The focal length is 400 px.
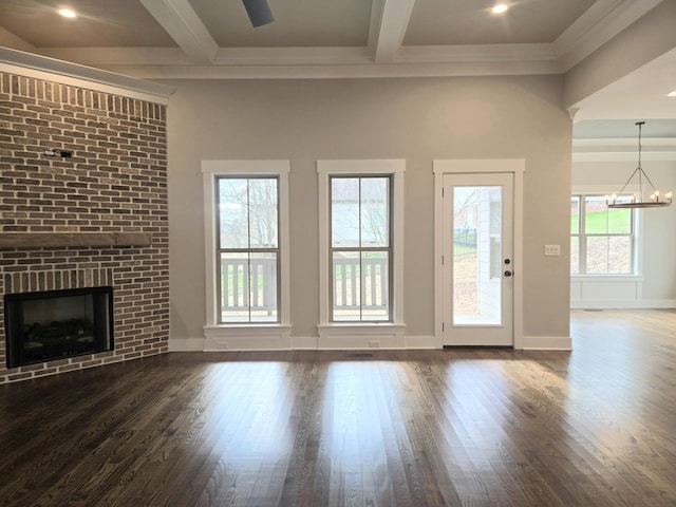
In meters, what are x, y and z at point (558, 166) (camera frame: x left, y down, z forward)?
(-2.50, -0.99, 4.55)

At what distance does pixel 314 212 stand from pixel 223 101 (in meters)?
1.63

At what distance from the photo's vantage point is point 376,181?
15.5ft

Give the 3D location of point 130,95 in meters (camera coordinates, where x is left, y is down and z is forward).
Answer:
(2.21, -1.68, 4.27)

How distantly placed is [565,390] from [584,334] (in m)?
2.53

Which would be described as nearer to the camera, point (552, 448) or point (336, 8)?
point (552, 448)

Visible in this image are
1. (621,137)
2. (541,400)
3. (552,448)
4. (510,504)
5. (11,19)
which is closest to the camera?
(510,504)

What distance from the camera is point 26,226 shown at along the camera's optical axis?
3.72 metres

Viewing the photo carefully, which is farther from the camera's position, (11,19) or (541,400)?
(11,19)

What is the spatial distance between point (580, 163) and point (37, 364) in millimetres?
8827

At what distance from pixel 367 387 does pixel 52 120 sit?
3.87m

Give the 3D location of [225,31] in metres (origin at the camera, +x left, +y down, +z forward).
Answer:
(1.13, -2.23, 4.02)

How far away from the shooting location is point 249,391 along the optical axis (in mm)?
3400

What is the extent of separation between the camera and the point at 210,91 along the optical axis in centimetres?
455

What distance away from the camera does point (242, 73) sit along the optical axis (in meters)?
4.52

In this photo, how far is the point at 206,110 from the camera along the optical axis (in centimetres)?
457

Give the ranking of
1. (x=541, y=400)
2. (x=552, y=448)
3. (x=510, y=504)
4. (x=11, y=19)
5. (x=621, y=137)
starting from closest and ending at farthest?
(x=510, y=504) < (x=552, y=448) < (x=541, y=400) < (x=11, y=19) < (x=621, y=137)

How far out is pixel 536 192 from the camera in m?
4.57

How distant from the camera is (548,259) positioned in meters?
4.61

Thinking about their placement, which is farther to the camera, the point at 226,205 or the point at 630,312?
the point at 630,312

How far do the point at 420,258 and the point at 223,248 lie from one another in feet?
7.62

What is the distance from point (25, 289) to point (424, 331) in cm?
409

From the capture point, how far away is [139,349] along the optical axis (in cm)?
442
